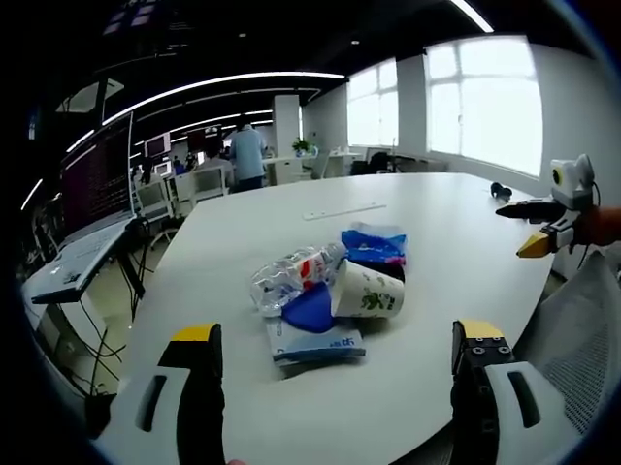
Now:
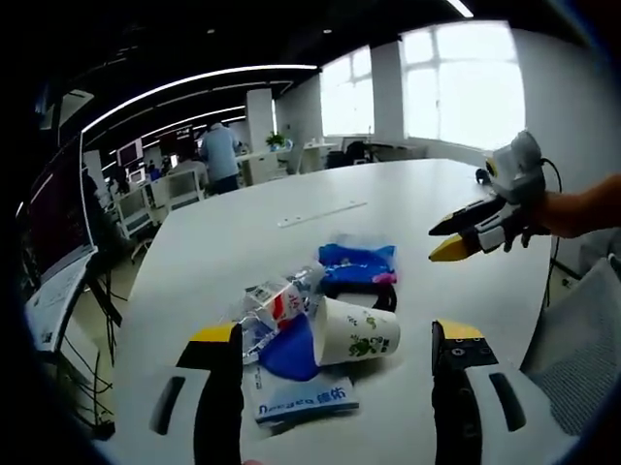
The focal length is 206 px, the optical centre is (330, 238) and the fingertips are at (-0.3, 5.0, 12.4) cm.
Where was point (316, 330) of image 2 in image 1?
[334, 290]
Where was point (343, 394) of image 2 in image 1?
[353, 343]
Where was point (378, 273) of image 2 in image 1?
[390, 256]
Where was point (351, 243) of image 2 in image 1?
[369, 231]
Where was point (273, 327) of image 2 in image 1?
[297, 287]
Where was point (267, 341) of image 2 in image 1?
[290, 299]
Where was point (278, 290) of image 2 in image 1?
[307, 256]
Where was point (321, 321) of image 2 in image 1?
[340, 278]
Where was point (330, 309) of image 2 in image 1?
[349, 267]
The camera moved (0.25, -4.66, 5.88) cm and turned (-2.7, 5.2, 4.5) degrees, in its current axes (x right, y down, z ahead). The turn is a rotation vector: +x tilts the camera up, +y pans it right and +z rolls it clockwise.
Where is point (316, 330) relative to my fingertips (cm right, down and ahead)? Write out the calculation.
In image 1: (334, 290)
Lens distortion: too large to triangulate
Depth by eye ≈ 22.1 cm
Right of the camera ≈ -1.6 cm
Down from the camera ≈ 10.7 cm
Offset = (right, down, depth) − fingertips = (-1.6, 10.7, 22.1) − (-0.3, 5.0, 12.4) = (-1.3, 5.7, 9.7) cm
Between the fingers? no
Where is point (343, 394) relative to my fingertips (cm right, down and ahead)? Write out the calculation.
In image 1: (353, 343)
Lens distortion: too large to triangulate
Depth by eye ≈ 16.1 cm
Right of the camera ≈ 1.3 cm
Down from the camera ≈ 15.5 cm
Offset = (right, down, depth) − fingertips = (1.3, 15.5, 16.1) − (-0.3, 5.0, 12.4) = (1.6, 10.5, 3.7) cm
Between the fingers? no
